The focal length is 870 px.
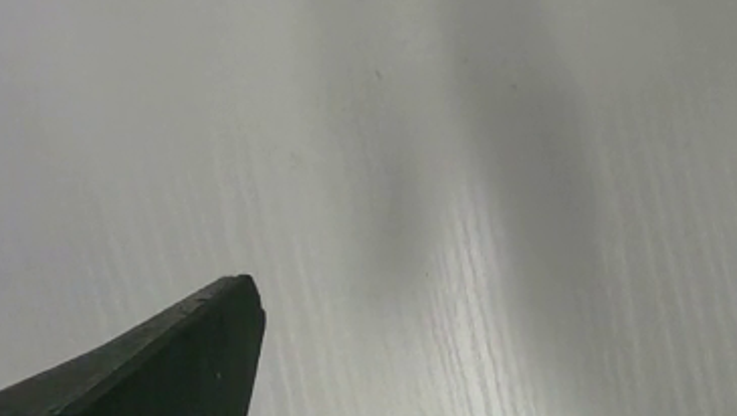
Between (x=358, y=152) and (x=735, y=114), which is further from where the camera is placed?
(x=358, y=152)

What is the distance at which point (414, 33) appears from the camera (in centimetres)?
23.0

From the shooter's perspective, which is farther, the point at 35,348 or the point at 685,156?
the point at 35,348

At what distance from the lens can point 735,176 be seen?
0.213 m

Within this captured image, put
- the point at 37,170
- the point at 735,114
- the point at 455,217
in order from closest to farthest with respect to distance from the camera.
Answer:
the point at 735,114
the point at 455,217
the point at 37,170

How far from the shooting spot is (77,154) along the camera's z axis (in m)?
0.260

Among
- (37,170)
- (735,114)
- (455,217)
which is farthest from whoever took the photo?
(37,170)

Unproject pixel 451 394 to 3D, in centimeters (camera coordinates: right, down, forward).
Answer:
(2.4, 5.1, 24.2)

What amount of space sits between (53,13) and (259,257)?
87mm

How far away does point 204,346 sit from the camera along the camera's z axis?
12.8 centimetres

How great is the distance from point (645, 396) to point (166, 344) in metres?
0.152

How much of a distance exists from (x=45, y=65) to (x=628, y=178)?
0.163m

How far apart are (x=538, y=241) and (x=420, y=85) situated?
0.169 ft

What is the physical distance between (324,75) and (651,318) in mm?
109

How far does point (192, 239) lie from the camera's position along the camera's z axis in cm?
25.4

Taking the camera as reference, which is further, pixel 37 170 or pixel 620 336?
pixel 37 170

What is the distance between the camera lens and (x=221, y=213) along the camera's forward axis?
251 mm

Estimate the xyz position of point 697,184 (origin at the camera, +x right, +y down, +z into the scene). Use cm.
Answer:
(8.6, -0.6, 21.6)

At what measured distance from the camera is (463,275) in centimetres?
23.6

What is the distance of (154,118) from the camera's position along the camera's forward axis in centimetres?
25.2

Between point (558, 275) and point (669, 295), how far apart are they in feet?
0.098

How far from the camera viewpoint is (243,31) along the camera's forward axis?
24.2 cm

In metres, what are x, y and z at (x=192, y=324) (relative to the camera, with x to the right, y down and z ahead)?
(-0.023, 0.016, 0.125)
